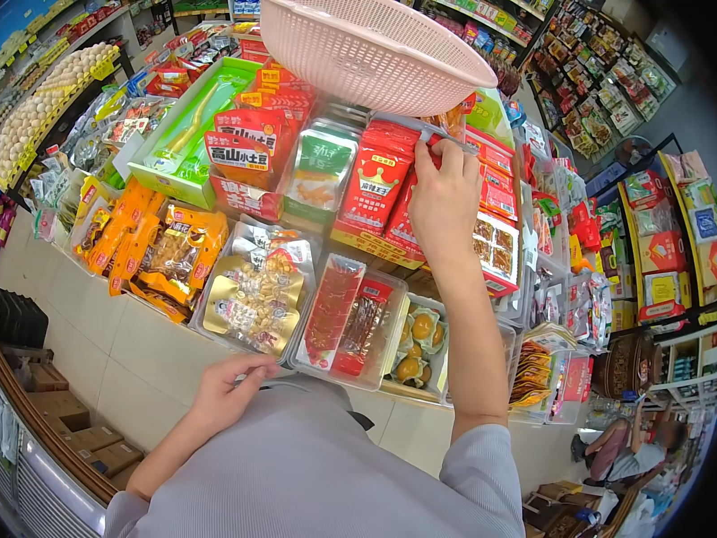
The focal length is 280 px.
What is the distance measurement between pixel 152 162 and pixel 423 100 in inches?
15.49

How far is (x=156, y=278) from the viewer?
1.248 ft

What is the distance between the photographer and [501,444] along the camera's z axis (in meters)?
0.244

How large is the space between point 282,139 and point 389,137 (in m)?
0.131

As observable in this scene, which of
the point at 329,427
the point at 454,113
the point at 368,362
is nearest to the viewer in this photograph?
the point at 329,427

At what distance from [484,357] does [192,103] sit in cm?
57.7

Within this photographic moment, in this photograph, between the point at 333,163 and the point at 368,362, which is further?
the point at 368,362

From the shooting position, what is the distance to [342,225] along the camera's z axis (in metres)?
0.356

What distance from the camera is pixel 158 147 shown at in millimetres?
315

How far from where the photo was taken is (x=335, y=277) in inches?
16.89

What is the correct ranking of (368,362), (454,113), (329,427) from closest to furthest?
(329,427)
(454,113)
(368,362)

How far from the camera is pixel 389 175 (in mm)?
320

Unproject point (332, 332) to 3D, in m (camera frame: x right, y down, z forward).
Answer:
(-0.042, 0.103, 0.438)

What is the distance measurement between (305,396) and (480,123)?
1.915ft

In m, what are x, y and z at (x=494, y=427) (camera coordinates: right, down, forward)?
(0.170, 0.187, 0.262)

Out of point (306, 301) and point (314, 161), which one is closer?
point (314, 161)

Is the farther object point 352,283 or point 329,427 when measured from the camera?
point 352,283

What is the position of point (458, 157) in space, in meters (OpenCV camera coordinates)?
(0.110, -0.120, 0.268)

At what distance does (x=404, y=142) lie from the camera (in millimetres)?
310

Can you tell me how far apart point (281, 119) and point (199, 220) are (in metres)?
0.261

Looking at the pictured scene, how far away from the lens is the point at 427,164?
0.933 ft

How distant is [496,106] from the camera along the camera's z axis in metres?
0.391

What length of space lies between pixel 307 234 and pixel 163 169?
246 millimetres
